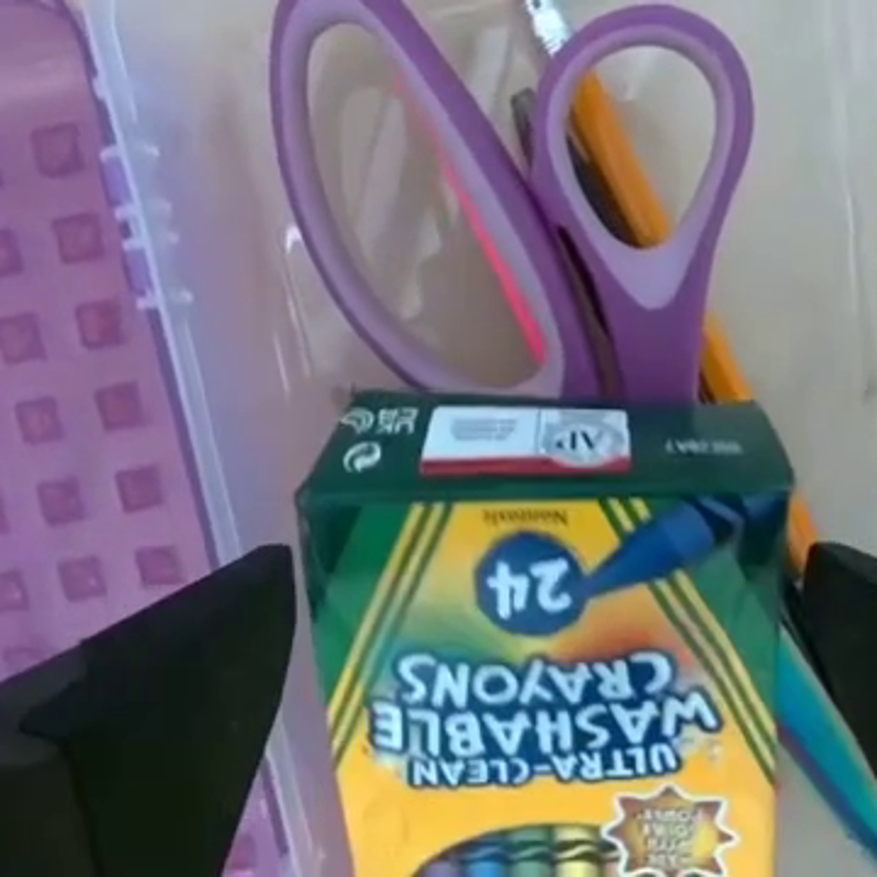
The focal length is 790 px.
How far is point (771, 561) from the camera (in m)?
0.11
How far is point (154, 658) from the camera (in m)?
0.07
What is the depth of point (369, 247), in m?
0.15
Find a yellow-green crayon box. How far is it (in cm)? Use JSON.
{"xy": [544, 537], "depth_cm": 10.7}
